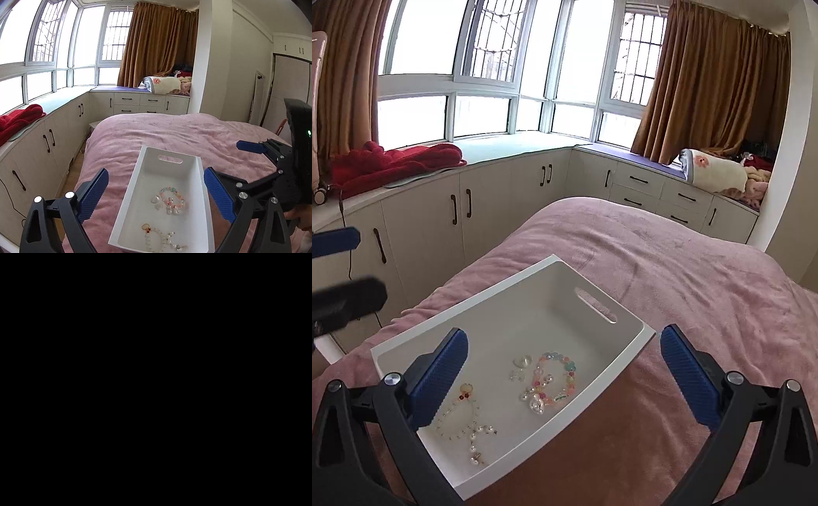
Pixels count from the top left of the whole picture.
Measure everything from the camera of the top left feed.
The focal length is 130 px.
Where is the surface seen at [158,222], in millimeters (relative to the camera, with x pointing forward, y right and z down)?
(253, 6, 242)

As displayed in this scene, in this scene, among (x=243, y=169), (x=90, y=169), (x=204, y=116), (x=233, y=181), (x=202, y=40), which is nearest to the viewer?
(x=233, y=181)

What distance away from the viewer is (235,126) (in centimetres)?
101.6

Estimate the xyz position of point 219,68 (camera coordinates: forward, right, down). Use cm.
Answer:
(137.6, 82.0, -75.9)

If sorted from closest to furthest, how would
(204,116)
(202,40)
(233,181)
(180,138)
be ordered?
(233,181) < (180,138) < (204,116) < (202,40)

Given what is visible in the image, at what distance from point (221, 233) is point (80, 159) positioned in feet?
4.359

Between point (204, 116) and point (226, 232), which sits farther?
point (204, 116)

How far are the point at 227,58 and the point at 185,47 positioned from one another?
94.0 cm

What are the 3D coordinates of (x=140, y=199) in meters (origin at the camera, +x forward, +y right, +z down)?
(0.314, -0.043, 0.204)

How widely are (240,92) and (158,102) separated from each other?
1.374 m

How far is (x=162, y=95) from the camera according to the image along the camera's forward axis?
1.736 meters

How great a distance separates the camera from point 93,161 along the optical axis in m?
0.433

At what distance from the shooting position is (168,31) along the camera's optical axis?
69.07 inches

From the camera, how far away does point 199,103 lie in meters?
1.562

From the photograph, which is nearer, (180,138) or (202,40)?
(180,138)

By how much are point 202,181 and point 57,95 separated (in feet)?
5.563

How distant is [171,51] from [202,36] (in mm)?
648

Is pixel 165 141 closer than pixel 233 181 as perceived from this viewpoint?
No

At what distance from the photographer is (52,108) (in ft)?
2.321

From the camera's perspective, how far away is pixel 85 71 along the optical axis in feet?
6.321

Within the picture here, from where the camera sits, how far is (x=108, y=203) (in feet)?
0.913

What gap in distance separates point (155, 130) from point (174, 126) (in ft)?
0.439

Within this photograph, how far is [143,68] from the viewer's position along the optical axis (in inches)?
78.46
